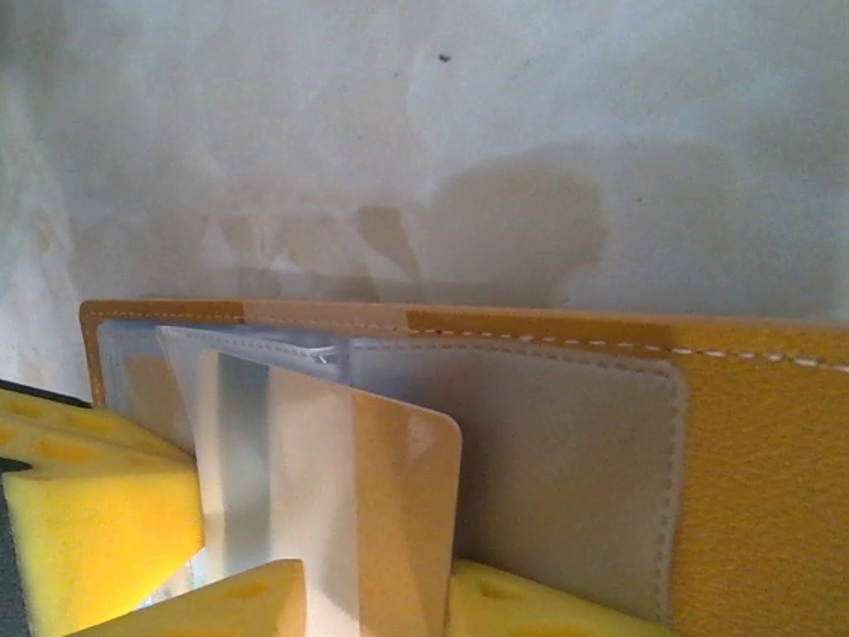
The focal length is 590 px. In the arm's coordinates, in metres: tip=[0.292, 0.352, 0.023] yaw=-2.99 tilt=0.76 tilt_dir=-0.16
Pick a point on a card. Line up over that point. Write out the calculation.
Card: pixel (398, 467)
Where the gripper would land: (372, 590)
Gap right in the image ≈ 0.008 m
Gap up in the image ≈ 0.023 m
Image right, in the arm's axes = (cos(yaw), sin(yaw)) = (cos(-2.99), sin(-2.99)) = (-0.989, -0.151)
Image up, in the arm's axes = (-sin(yaw), cos(yaw)) = (0.151, -0.989)
Move = gap right · image right + gap up · image up = 0.008 · (-0.989, -0.151) + 0.023 · (0.151, -0.989) = (-0.004, -0.024) m
Goal = tip + move = (0.292, 0.352) + (-0.004, -0.024) = (0.288, 0.328) m
Length of the move = √((-0.004)² + (-0.024)²) = 0.024 m
Lined up before the move (within 0.02 m)? 0.024 ≥ 0.02, so no
